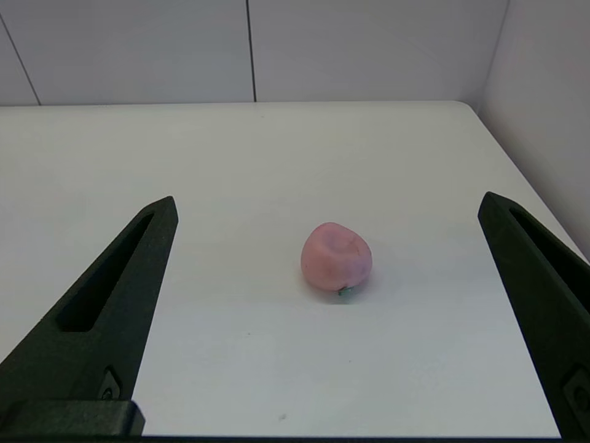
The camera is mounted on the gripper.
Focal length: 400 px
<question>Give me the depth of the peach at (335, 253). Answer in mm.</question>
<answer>317mm</answer>
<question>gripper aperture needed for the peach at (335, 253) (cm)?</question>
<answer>5.8cm</answer>
